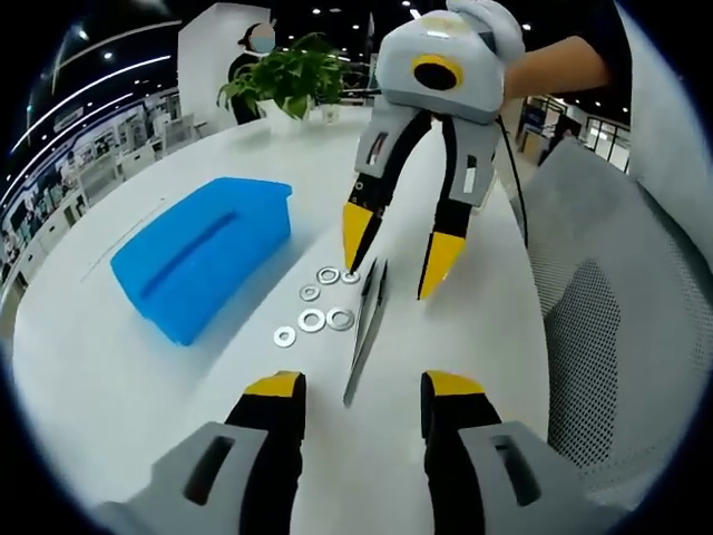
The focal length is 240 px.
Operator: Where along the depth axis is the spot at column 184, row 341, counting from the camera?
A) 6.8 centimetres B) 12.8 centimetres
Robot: B)
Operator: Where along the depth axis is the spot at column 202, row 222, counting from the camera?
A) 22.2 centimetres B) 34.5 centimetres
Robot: A)
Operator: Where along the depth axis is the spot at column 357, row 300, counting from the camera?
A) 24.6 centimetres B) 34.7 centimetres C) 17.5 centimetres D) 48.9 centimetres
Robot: C)
